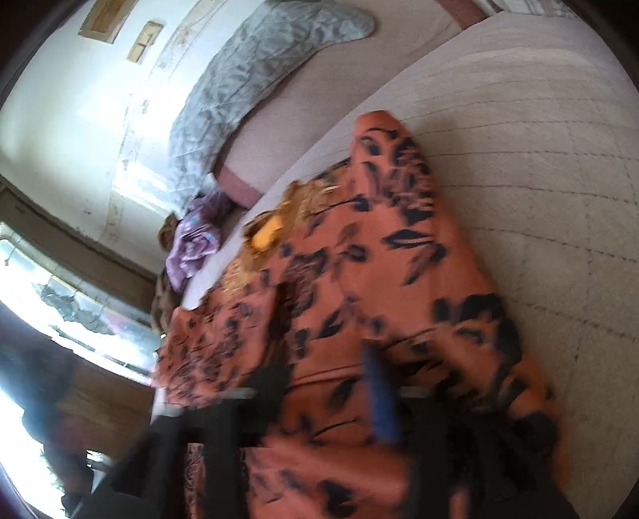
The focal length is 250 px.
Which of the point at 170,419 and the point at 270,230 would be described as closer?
the point at 170,419

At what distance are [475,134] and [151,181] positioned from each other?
3.854 ft

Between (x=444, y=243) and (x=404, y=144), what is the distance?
0.088 m

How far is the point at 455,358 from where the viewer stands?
0.276 ft

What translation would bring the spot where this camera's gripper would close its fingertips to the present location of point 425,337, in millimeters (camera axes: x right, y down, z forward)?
(42, -12, -32)

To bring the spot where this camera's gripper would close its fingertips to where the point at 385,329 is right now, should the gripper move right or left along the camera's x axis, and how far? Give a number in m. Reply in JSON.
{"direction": "right", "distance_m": 0.029}

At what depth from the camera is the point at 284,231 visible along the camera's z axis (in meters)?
0.300

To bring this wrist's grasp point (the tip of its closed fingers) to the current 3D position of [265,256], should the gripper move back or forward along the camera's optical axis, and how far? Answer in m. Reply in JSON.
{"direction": "forward", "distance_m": 0.190}

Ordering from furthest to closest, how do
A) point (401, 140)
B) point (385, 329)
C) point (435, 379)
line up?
1. point (401, 140)
2. point (385, 329)
3. point (435, 379)

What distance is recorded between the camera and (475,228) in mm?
120

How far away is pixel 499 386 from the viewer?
6.6 centimetres

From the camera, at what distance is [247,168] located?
0.547 meters

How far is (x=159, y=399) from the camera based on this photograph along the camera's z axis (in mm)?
574

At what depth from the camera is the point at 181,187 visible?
53.6cm

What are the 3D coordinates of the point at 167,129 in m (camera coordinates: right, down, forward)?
(-0.602, -0.580, 0.662)

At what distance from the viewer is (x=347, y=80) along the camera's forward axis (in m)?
0.375

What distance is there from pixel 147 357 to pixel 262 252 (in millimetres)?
1093

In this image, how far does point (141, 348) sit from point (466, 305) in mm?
1338

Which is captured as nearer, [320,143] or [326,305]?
[326,305]

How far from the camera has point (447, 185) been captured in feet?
0.485

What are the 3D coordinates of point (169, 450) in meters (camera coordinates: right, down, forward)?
(-0.050, 0.055, 0.052)

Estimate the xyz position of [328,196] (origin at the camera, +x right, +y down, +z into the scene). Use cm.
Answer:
(0.5, -8.5, 23.8)

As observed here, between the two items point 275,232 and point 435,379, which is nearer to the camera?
point 435,379

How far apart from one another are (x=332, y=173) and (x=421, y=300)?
20.2 cm

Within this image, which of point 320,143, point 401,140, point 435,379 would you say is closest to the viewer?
point 435,379

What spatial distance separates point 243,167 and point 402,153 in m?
0.517

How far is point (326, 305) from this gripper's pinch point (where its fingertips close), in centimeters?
4.1
